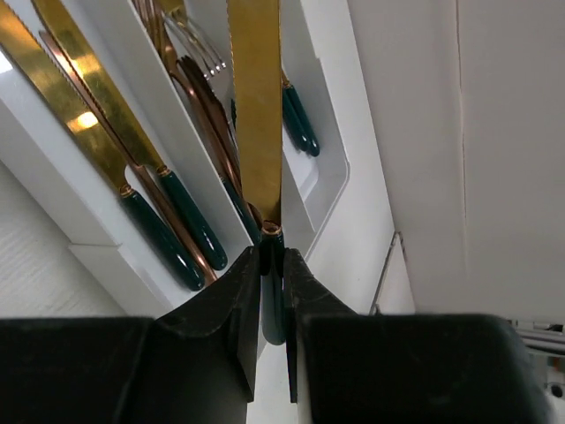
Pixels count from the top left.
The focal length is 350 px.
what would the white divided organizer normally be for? It's for keeping cutlery sorted and stored.
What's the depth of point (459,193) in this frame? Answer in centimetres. Maybe 63.6cm.
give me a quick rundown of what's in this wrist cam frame A dark gripper at the bottom is holding a gold knife with a dark green handle over a white cutlery organizer. More gold and copper-toned cutlery sits in the organizer's compartments, including other knives and a fork. A pale surface shows at the lower left, and a large plain off-white panel fills much of the right side.
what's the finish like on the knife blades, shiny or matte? They have a shiny, reflective metallic finish, with bright glare on some of them.
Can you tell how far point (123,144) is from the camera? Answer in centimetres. I'd say 19.0cm.
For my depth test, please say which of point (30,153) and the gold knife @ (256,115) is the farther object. The farther one is point (30,153).
